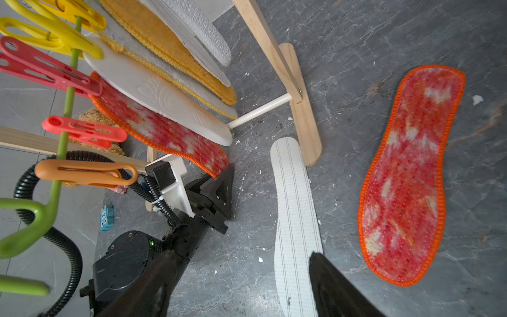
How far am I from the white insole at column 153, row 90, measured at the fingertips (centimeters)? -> 18.2 centimeters
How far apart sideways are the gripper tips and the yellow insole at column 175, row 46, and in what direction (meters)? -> 0.095 meters left
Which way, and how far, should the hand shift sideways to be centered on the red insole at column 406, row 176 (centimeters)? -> 19.3 centimeters right
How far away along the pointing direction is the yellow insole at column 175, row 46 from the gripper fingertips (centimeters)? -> 21.5 centimeters
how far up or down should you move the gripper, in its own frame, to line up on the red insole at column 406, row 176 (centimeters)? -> 2.4 centimeters down
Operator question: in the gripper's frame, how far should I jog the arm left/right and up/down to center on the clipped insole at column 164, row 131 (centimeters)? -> 9.2 centimeters left, 2.4 centimeters up
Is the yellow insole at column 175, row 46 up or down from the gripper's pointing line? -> Up
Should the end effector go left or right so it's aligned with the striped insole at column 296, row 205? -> Right
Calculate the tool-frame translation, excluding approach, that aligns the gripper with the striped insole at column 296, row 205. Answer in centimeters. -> 8.0 centimeters right, 9.7 centimeters down
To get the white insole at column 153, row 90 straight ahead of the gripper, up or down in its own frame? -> Up
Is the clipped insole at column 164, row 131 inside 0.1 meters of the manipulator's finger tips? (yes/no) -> No
